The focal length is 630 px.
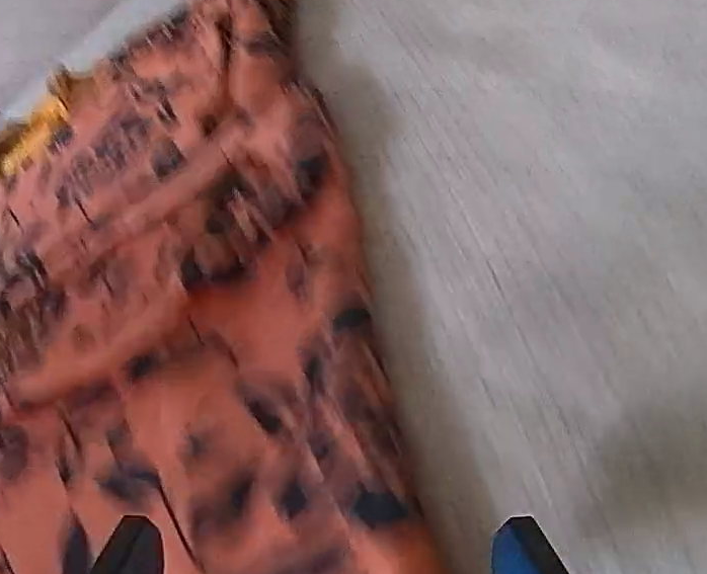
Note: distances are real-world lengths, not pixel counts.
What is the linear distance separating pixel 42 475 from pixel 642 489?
0.219 metres

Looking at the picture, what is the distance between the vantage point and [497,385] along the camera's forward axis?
0.554 ft

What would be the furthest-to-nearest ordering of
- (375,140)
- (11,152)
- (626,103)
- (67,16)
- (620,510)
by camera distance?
(67,16) → (11,152) → (375,140) → (626,103) → (620,510)

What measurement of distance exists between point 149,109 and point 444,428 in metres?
0.245

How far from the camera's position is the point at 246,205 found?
0.230 metres

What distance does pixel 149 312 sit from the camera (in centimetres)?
23.0

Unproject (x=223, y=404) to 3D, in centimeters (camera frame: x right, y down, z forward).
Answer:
(-4.2, 3.7, 19.5)

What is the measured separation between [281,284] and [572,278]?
0.094 m

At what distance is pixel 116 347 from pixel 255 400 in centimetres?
7.6

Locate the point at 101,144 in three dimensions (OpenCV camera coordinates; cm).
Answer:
(-14.4, -8.6, 33.7)

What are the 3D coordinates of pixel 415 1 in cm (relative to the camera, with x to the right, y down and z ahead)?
(3.2, -14.4, 29.0)

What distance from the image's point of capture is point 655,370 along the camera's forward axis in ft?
0.485

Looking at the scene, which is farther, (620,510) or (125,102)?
(125,102)

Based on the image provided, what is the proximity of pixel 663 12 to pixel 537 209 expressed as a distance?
0.345 feet

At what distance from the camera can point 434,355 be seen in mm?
184

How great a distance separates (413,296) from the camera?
0.654 feet

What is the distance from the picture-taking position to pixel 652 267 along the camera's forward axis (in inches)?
6.37

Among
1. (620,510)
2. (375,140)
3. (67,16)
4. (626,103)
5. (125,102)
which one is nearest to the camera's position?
(620,510)

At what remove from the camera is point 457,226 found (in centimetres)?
20.4

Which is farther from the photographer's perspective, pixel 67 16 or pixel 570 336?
pixel 67 16

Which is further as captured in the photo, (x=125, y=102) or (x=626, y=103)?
(x=125, y=102)

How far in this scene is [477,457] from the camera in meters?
0.161

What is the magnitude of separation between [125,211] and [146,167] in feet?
0.082
